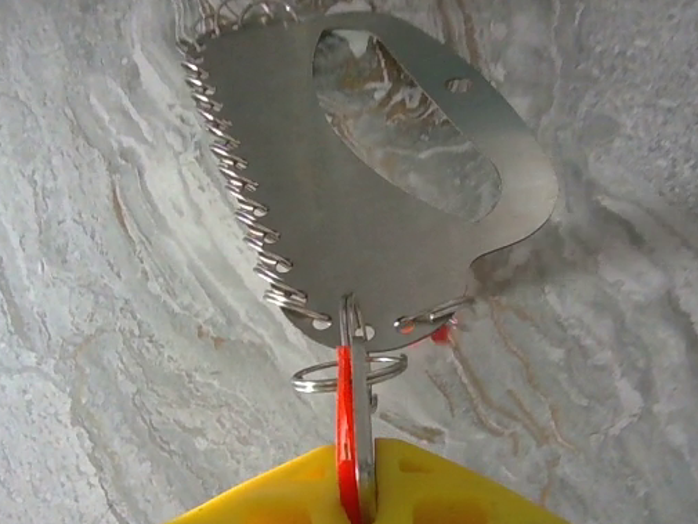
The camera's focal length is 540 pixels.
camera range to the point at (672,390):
0.178 metres
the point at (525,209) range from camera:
0.184 metres
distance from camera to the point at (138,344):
0.205 metres
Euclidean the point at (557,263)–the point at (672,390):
0.057 metres
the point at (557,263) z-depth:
0.185 metres
